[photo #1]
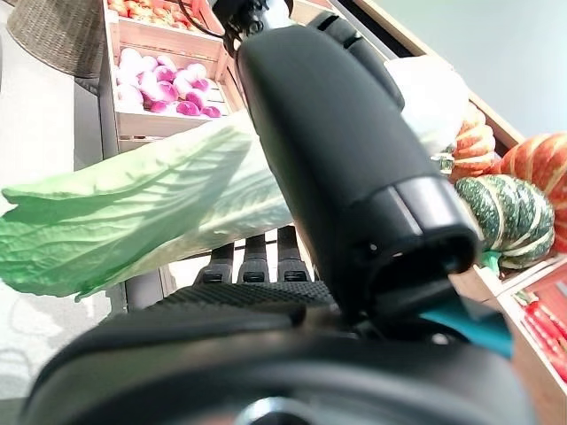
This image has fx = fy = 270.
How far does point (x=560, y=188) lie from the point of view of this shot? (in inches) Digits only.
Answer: 17.4
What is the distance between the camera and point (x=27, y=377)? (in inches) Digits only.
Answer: 22.8
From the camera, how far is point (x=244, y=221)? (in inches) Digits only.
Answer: 5.5
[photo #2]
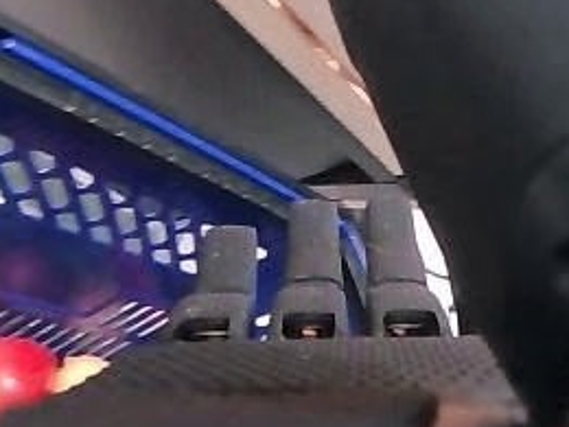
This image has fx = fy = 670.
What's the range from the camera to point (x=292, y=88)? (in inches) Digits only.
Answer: 22.0
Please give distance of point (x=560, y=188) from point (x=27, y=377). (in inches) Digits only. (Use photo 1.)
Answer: 43.3
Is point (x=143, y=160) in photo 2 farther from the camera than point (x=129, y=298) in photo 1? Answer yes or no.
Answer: No.
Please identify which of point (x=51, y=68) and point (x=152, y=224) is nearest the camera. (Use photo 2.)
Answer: point (x=51, y=68)
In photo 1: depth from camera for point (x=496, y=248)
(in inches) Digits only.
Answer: 16.6
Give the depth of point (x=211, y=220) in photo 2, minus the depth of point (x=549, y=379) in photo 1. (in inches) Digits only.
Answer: 7.5
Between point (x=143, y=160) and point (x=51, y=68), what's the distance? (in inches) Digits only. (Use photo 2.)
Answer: 3.3
